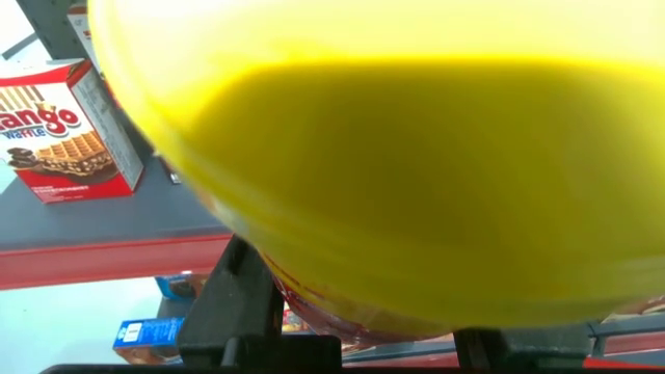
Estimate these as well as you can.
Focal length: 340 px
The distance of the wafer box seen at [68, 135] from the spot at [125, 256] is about 13.0 centimetres.
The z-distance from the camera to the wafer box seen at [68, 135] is 32.7 centimetres.
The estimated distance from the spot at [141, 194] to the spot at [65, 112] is 10.9 centimetres.
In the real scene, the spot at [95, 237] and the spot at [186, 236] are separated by 9.4 centimetres, point to point.
